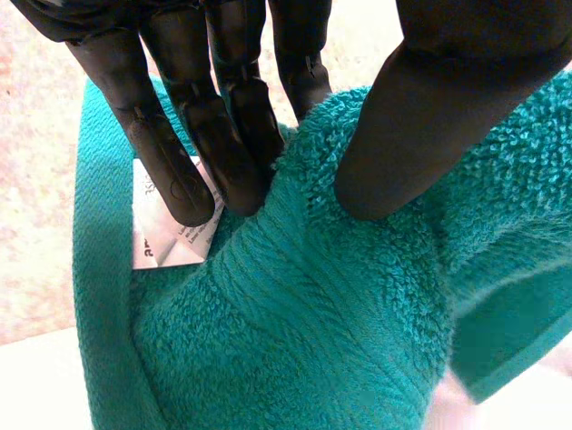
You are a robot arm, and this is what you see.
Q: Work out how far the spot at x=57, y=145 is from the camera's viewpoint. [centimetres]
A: 55.2
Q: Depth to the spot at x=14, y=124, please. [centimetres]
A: 52.4
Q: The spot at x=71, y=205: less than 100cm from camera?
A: Yes
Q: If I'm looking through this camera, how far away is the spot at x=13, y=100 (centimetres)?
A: 52.0
